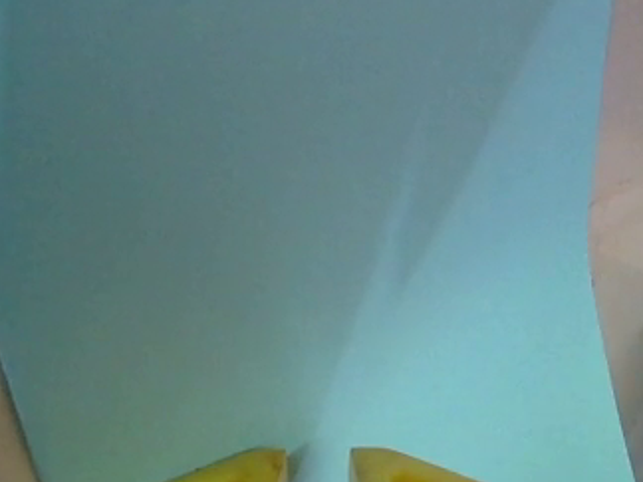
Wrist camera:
| estimated depth of the spot at pixel (507,356) | 4.9 in. |
| depth order the spot at pixel (419,92) vs the spot at pixel (572,252) - farther | The spot at pixel (572,252). |
| spatial distance the spot at pixel (572,252) to the spot at pixel (419,92) | 2.2 in. |
| 3D distance between the spot at pixel (497,155) and the spot at pixel (554,175) | 0.7 in. |
| foreground pick, the spot at pixel (554,175) vs the spot at pixel (48,244) | The spot at pixel (48,244). |
